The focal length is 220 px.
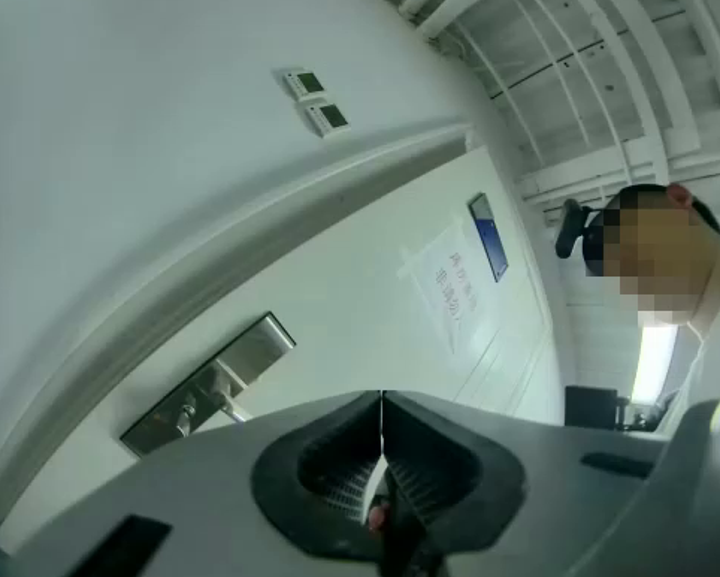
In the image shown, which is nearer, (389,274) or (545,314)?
(389,274)

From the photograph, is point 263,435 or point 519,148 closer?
point 263,435

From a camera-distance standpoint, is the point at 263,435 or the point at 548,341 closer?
the point at 263,435

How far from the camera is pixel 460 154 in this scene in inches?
25.02

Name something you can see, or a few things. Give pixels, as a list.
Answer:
- key (378, 513)

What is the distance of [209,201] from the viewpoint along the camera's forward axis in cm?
35.3

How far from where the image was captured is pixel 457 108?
0.68 metres

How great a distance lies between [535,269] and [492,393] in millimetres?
567

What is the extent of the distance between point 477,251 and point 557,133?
0.91 m

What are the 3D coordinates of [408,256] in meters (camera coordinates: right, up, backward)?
(0.107, 0.071, -0.488)

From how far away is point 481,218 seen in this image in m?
0.62

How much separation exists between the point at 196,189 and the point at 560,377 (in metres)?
1.80

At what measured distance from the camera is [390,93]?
1.773 feet

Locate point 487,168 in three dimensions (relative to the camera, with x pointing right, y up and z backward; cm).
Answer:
(43.7, 41.6, -64.8)

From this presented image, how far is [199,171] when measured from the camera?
0.34 meters

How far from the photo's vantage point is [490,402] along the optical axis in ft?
2.12

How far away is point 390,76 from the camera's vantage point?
0.55 m

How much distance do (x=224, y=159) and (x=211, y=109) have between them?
0.13 m
